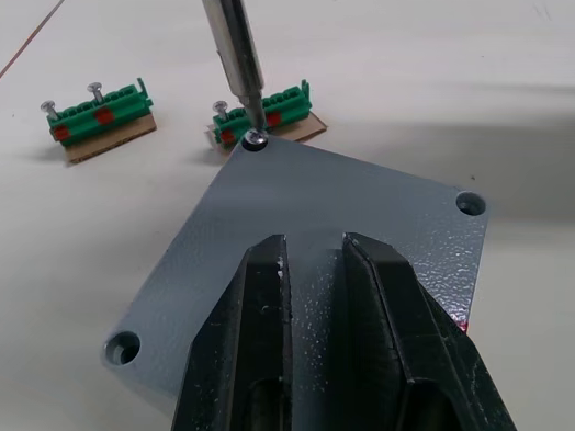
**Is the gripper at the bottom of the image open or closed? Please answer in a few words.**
The gripper is open

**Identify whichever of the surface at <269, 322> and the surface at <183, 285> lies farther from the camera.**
surface at <183, 285>

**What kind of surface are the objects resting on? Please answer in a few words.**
A smooth, white surface

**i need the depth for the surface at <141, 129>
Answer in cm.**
21.3

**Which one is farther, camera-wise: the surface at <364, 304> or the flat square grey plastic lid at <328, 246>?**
flat square grey plastic lid at <328, 246>

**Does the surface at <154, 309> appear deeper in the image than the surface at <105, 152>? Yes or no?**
no

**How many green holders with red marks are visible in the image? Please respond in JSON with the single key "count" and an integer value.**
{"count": 2}

